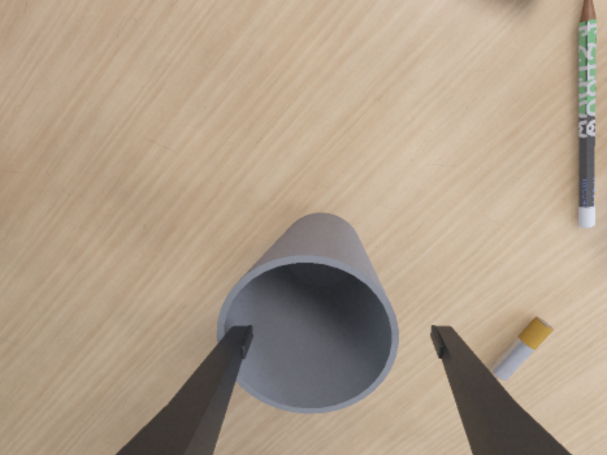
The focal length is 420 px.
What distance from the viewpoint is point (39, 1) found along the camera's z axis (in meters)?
0.251

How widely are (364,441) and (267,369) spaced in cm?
17.4

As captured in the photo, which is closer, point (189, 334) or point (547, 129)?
point (547, 129)

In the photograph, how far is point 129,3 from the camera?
0.246 meters

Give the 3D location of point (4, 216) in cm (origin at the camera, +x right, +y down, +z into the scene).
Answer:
(-19.1, -0.6, 29.0)

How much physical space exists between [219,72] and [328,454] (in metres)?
0.290

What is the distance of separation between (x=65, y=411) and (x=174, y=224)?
184 mm

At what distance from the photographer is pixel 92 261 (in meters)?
0.294

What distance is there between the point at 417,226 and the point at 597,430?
0.744 ft

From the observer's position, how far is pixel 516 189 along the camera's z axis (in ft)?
0.827

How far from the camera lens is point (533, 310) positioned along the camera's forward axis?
274 millimetres

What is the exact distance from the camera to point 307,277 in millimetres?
278

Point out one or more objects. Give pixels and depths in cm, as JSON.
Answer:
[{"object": "pencil", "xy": [588, 109], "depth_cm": 22.7}, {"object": "battery", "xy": [521, 349], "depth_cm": 26.9}, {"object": "cup", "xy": [313, 320], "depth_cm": 24.3}]

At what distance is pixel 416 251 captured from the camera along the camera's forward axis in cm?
27.0

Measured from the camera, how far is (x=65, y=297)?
0.997 ft

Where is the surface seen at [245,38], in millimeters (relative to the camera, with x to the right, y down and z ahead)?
(-31, -105, 245)
